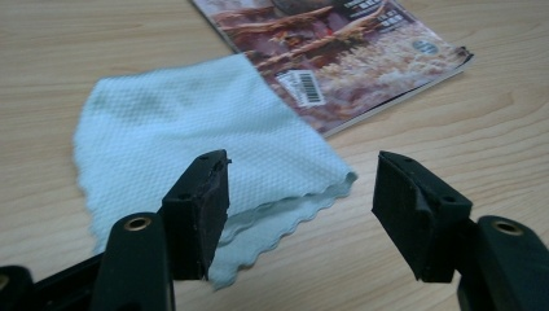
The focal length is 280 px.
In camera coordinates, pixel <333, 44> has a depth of 252 mm.
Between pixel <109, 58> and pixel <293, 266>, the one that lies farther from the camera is pixel <109, 58>.
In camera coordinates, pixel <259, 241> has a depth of 142 mm.
